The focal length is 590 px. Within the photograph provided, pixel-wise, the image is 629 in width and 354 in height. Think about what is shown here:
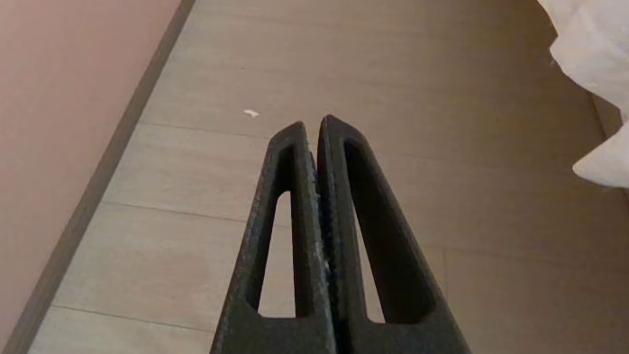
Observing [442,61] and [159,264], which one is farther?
[442,61]

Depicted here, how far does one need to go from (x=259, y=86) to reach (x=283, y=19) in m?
0.24

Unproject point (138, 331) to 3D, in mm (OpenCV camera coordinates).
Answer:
(-252, 220, 819)

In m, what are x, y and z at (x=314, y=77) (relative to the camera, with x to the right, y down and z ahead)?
(-0.004, -0.206, 1.207)

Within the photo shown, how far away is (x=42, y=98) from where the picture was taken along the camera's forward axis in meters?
0.75

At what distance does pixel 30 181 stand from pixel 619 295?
2.826ft

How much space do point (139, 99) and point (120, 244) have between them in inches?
12.20

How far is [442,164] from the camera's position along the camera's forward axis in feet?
3.51

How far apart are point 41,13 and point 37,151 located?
0.595 ft

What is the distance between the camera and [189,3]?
4.327 feet

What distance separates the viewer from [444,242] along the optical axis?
37.43 inches

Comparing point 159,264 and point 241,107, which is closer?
point 159,264

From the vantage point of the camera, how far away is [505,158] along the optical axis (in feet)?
3.58

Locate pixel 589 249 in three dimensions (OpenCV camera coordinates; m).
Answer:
(0.432, 0.115, 0.966)

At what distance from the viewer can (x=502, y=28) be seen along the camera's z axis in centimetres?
135.0

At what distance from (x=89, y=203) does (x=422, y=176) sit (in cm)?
56.7

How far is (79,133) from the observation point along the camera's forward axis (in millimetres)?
873

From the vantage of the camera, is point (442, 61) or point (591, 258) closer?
point (591, 258)

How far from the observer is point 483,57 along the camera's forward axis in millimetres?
1279

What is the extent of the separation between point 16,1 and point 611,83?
2.109 feet

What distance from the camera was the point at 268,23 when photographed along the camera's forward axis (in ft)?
4.32
